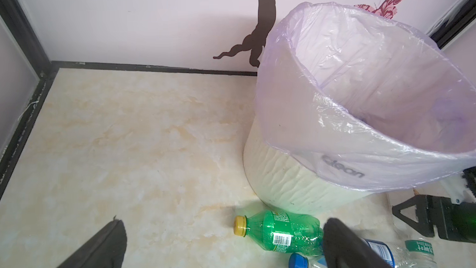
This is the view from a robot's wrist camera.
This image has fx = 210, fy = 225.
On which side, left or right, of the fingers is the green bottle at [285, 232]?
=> Right
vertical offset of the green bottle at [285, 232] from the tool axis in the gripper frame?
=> Down: 10in
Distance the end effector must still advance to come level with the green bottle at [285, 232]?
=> 7in
